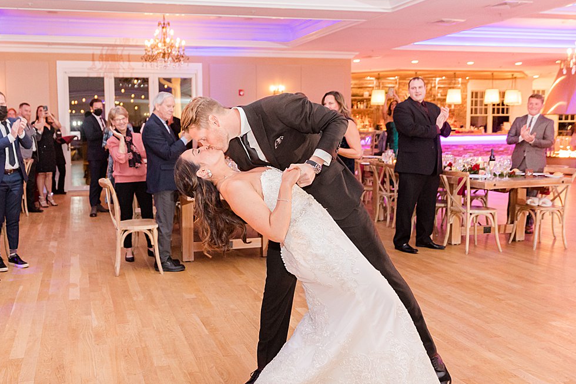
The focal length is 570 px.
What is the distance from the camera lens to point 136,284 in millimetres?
5047

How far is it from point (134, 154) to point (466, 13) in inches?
212

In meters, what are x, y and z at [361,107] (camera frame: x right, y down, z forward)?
(2.63, -3.11, 21.21)

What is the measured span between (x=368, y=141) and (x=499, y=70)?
25.4 ft

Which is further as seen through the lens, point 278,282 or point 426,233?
point 426,233

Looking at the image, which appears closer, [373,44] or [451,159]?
[451,159]

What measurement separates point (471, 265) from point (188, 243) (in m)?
2.85

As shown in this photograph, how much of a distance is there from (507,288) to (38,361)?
3.81 metres

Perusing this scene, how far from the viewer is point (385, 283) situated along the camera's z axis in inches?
107

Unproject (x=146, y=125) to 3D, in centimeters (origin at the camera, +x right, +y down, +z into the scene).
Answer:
(-132, -62, 520)

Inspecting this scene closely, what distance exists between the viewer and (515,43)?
44.1ft

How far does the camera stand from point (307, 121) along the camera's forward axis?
2.84 metres

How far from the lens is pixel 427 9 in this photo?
7.99 metres

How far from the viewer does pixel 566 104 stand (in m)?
14.4

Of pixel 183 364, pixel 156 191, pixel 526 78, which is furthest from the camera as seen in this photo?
pixel 526 78

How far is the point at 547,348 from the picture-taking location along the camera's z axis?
380cm

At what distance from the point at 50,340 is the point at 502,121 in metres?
20.9

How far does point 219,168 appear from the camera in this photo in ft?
8.50

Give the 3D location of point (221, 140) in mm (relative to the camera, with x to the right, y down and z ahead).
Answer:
(-317, -246, 2674)

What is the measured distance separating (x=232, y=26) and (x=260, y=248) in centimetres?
701

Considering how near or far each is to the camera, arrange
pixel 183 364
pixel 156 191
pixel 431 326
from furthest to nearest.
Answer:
pixel 156 191 → pixel 431 326 → pixel 183 364

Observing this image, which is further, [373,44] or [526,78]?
[526,78]

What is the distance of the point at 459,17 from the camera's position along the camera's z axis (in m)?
8.83
